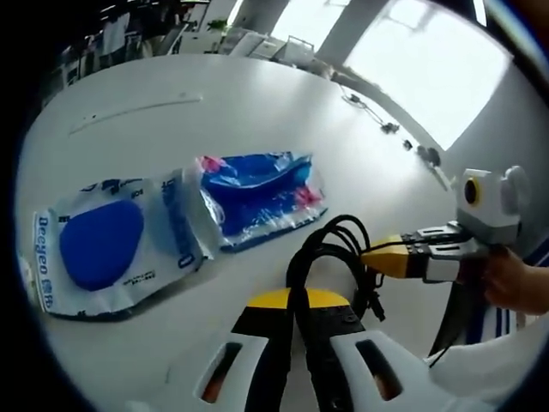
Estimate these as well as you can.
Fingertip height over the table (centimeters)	3.0
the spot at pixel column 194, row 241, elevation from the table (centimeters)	2.7
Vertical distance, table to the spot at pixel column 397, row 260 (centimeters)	6.4
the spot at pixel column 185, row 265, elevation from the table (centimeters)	1.6
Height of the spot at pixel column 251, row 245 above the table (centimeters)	0.0
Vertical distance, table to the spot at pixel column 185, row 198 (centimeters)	2.5
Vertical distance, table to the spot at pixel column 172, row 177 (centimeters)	1.6
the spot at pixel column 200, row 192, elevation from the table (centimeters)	3.4
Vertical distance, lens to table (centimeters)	15.1
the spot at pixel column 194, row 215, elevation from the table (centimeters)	2.6
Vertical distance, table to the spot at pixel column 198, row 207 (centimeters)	2.9
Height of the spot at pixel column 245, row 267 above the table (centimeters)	0.0
